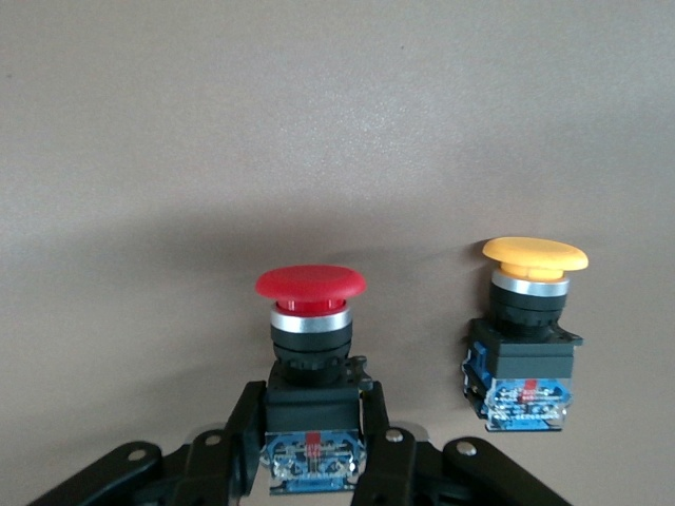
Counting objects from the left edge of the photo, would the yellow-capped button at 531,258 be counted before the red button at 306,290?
no

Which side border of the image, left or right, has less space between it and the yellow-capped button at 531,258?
right

